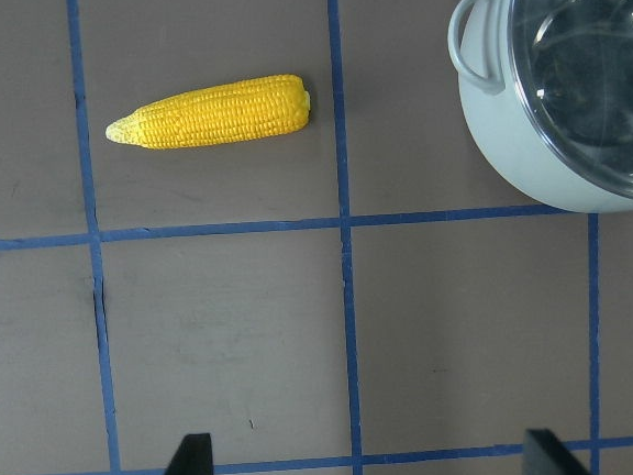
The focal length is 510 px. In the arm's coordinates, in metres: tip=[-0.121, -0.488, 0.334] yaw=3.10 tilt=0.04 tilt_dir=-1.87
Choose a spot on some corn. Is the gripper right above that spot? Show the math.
Corn: pixel (263, 107)
Spot straight below the gripper: (333, 294)
Error right in the picture ~ -0.061 m
Error up in the picture ~ 0.169 m
Picture right, in the arm's axes = (cos(yaw), sin(yaw)) = (cos(3.10), sin(3.10)) = (-0.999, 0.042)
Picture up, in the arm's axes = (-sin(yaw), cos(yaw)) = (-0.042, -0.999)
Move = error right * picture right + error up * picture up = -0.061 * (-0.999, 0.042) + 0.169 * (-0.042, -0.999) = (0.054, -0.171) m
New position = tip + move = (-0.121, -0.488) + (0.054, -0.171) = (-0.067, -0.659) m
Length of the move = sqrt(0.054**2 + (-0.171)**2) = 0.179 m
Lined up (within 0.02 m)? 0.179 >= 0.02, so no
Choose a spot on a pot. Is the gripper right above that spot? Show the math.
Pot: pixel (566, 74)
Spot straight below the gripper: (333, 294)
Error right in the picture ~ 0.198 m
Error up in the picture ~ 0.195 m
Picture right, in the arm's axes = (cos(yaw), sin(yaw)) = (cos(3.10), sin(3.10)) = (-0.999, 0.042)
Picture up, in the arm's axes = (-sin(yaw), cos(yaw)) = (-0.042, -0.999)
Move = error right * picture right + error up * picture up = 0.198 * (-0.999, 0.042) + 0.195 * (-0.042, -0.999) = (-0.206, -0.186) m
New position = tip + move = (-0.121, -0.488) + (-0.206, -0.186) = (-0.327, -0.674) m
Length of the move = sqrt((-0.206)**2 + (-0.186)**2) = 0.278 m
Lined up (within 0.02 m)? 0.278 >= 0.02, so no
